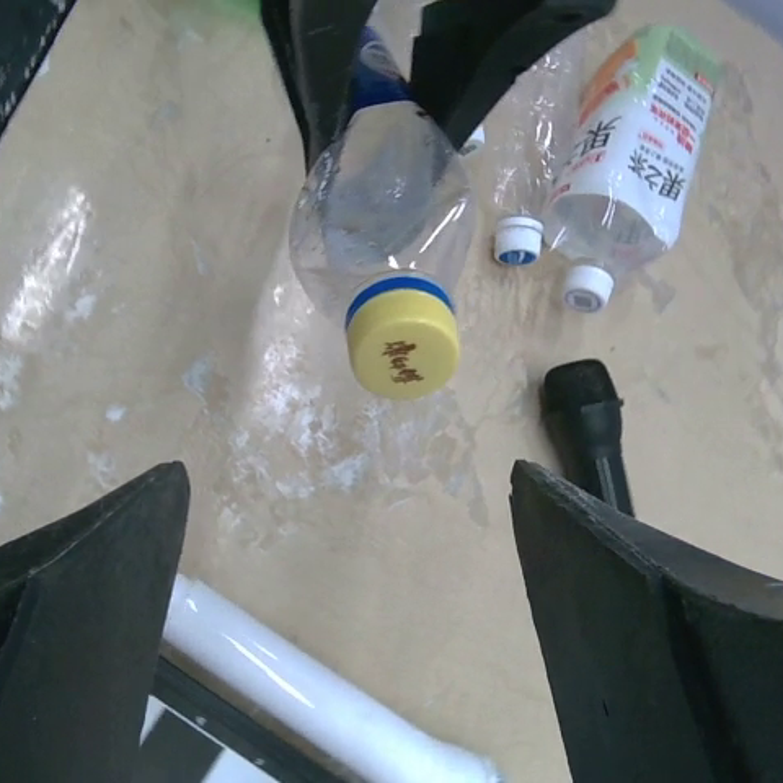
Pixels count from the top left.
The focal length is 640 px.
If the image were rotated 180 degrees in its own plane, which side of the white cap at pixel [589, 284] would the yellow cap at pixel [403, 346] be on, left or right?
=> right
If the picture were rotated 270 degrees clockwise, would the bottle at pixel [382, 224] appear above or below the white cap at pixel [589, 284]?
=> below
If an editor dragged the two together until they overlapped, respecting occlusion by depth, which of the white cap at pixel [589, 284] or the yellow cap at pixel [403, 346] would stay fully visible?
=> the yellow cap
